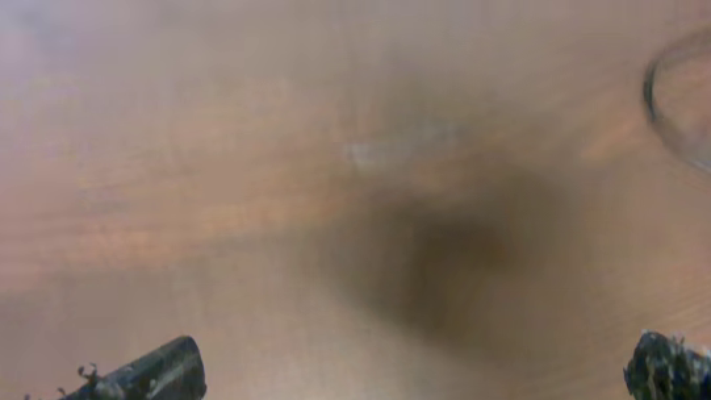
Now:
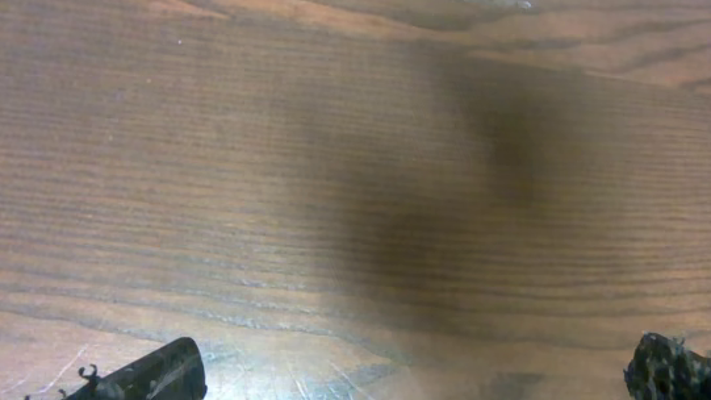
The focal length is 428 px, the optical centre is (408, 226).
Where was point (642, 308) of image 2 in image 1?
hidden
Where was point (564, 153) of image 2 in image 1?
[526, 251]
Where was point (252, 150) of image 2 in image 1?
[262, 345]
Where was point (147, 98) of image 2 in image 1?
[169, 330]
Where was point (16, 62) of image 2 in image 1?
[66, 337]
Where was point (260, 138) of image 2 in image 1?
[266, 332]
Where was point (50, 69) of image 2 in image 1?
[91, 333]
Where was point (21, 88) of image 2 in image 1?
[73, 357]
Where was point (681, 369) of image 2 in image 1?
on the gripper
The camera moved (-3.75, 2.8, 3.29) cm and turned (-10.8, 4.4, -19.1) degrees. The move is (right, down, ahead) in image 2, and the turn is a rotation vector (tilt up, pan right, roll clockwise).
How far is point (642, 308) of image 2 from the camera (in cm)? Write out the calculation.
Match in image 1: hidden, so can't triangulate
Depth ≈ 24.0 cm
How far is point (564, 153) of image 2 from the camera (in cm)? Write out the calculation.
Match in image 1: (526, 251)
Lens distortion: small
Without the rotation = (526, 251) rotated by (10.8, -4.4, 19.1) degrees = (491, 203)
Shift in x = 491 - 564 = -73 px
Pixels from centre = 491 - 408 = 83 px
Depth = (focal length × move right - pixels from centre × move ahead) / shift = (428 × (-3.75) - 83 × 3.29) / (-73) = (-1605 - 273.07) / (-73) = -1878.07 / (-73) = 25.7 cm
